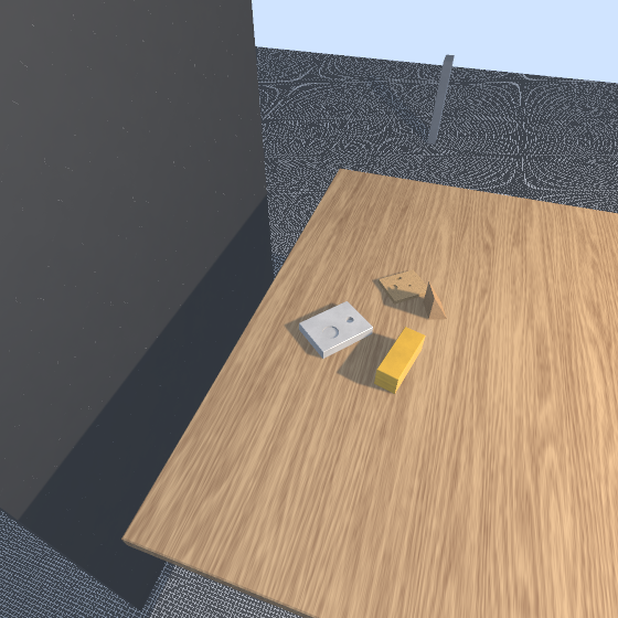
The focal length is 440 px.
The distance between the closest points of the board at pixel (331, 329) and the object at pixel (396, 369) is 5.5cm.
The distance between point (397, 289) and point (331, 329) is 18.1cm.
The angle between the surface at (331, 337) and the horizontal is 8 degrees.
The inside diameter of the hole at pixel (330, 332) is 3.1cm.
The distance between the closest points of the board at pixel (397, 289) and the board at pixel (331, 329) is 8.6cm.
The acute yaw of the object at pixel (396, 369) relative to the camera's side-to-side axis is 57 degrees.
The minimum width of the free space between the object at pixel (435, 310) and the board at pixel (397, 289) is 1.6cm.
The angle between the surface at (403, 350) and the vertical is 90 degrees.
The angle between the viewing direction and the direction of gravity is 44 degrees.
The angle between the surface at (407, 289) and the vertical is 89 degrees.
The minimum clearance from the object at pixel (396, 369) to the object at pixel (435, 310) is 7.9cm.
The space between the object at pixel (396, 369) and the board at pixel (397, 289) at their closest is 9.8cm.
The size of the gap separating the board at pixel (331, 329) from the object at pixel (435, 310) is 11.9cm.
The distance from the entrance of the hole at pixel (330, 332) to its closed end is 0.4cm.
